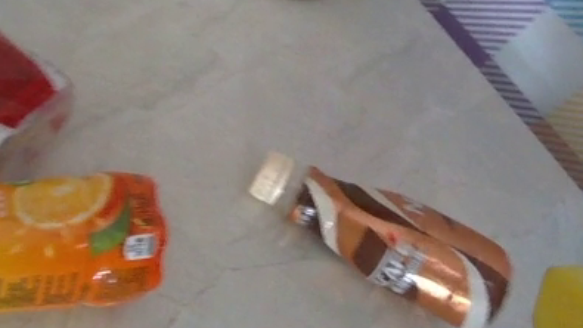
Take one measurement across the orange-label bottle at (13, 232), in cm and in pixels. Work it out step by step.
Actual size ~ 5.1 cm
Endpoints: (12, 184), (15, 308)
Size in pixels = sqrt((15 - 12)**2 + (308 - 184)**2) = 124 px
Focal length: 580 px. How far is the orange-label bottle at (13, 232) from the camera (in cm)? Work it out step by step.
Distance = focal length * actual size / size in pixels = 580 * 5.1 / 124 = 23.9 cm
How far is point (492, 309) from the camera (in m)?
0.336
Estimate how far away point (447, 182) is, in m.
0.475
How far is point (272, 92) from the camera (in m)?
0.449
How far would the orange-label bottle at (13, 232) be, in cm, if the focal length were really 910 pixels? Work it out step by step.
Distance = focal length * actual size / size in pixels = 910 * 5.1 / 124 = 37.4 cm
